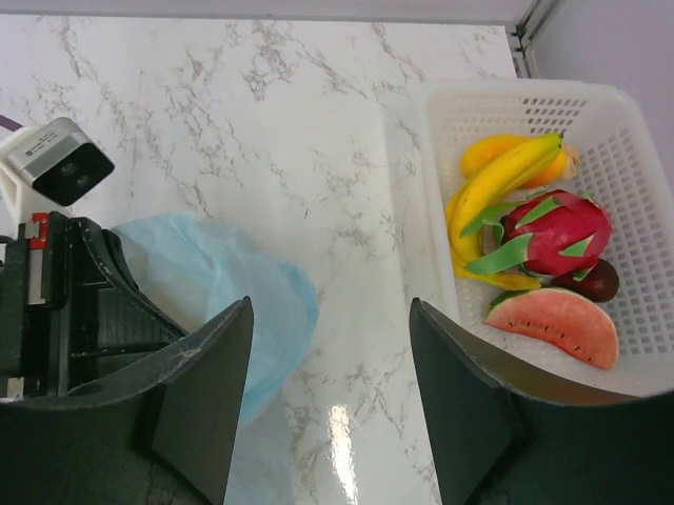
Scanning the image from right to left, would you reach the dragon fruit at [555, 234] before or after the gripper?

before

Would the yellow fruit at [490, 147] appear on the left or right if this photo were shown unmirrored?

right

